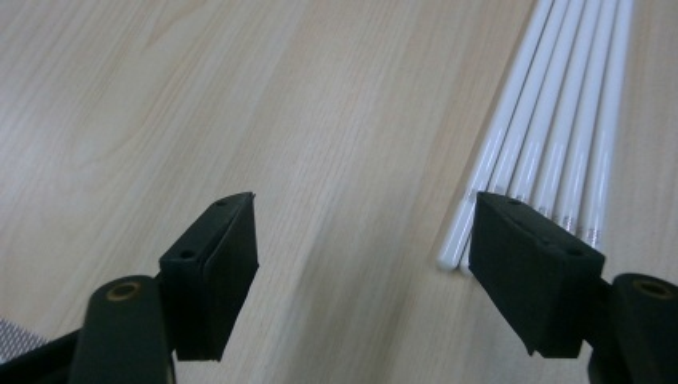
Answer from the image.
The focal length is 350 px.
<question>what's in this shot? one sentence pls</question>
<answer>Several glossy white sticks lie side by side on a pale wood-grain surface, with two black gripper fingers in the foreground and a bit of grey textured material at the lower left.</answer>
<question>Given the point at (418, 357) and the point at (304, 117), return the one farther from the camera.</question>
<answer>the point at (304, 117)</answer>
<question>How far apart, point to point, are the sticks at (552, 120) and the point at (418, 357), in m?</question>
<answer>about 0.113 meters</answer>
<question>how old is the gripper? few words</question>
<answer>Can't tell from a photo.</answer>
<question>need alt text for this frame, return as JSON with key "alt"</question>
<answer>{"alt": "Black gripper fingers over a light wood-grain surface with a row of thin white rods at the upper right"}</answer>
